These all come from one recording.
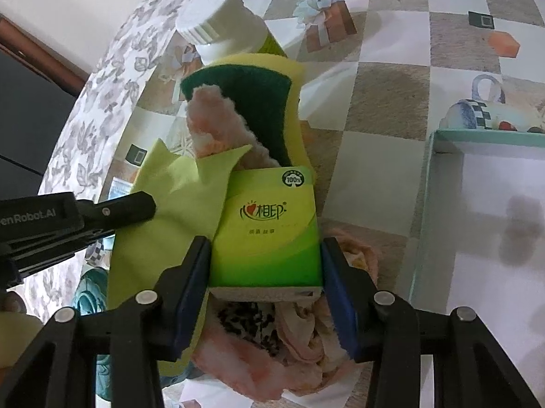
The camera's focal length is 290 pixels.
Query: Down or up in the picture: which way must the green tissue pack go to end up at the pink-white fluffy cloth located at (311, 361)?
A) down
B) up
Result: A
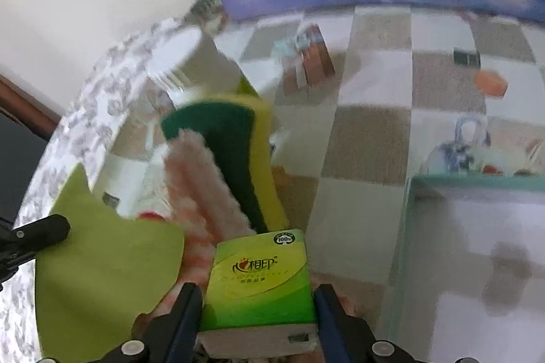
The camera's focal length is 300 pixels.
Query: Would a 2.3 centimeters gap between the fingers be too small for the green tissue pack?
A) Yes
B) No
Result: A
